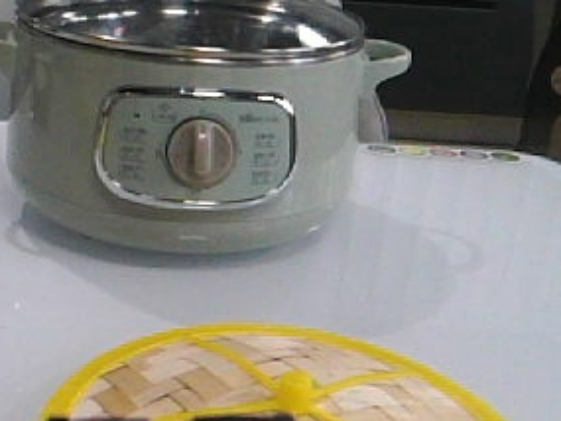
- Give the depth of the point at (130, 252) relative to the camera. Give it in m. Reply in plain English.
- Around 0.633 meters.
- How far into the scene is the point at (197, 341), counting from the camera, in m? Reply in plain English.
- Looks like 0.482 meters.
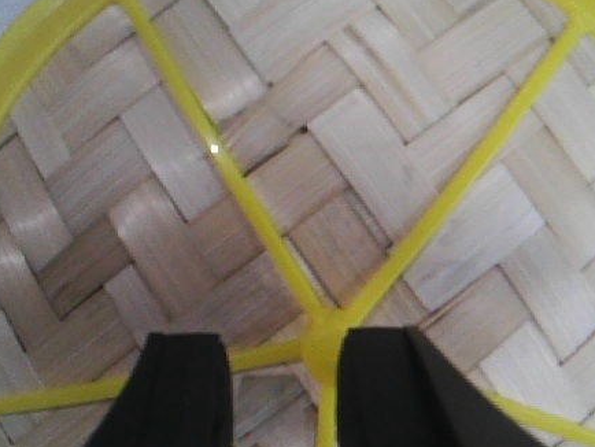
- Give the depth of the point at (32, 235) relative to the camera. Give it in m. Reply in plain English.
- Around 0.164 meters.
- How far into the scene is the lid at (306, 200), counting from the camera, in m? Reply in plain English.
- Looks like 0.153 meters.
